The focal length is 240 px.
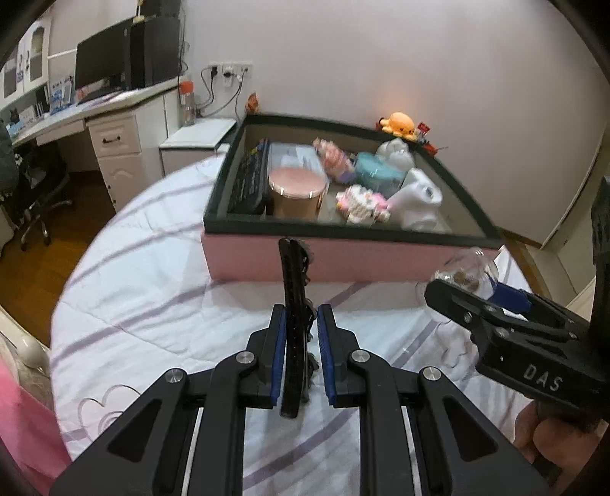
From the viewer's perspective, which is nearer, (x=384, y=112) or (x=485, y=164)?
(x=384, y=112)

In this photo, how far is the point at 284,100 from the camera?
1.086 meters

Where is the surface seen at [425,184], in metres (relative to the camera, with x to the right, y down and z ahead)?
(0.129, -0.068, 0.208)

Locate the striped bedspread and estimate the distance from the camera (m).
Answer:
[152,286], 0.151 m

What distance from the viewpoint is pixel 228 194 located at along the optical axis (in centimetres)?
19.5

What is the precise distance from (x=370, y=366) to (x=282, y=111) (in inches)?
52.91

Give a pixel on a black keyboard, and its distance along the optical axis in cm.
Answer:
(248, 183), 21.0 cm

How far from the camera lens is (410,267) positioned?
0.586 ft

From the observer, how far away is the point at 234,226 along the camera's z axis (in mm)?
137

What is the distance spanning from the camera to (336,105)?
1102 mm

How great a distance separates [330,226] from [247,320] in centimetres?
8.3

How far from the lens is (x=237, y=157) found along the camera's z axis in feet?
0.796

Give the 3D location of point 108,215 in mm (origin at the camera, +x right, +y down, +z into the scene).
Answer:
(-1204, -223, 1108)

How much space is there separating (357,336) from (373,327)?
0.051 ft

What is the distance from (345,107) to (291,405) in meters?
1.356

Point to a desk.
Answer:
[95, 111]

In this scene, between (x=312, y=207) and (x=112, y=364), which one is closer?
(x=112, y=364)

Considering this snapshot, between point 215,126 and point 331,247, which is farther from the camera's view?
point 215,126

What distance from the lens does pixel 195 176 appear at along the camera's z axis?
0.256 metres

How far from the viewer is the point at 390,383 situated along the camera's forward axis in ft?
0.200
